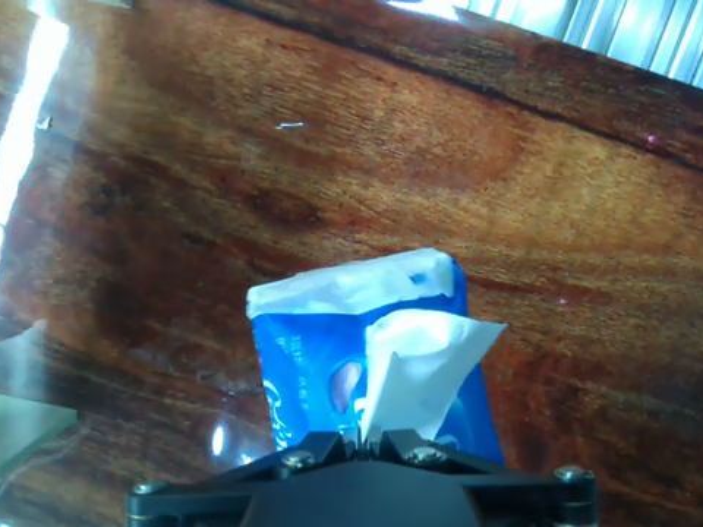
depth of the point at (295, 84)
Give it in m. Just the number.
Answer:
0.556
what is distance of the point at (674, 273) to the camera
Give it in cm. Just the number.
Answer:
53.1
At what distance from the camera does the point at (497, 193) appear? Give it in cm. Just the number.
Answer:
54.3
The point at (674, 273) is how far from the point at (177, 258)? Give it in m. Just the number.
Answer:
0.419
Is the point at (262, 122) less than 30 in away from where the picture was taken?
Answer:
yes
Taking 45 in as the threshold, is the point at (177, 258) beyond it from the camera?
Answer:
no
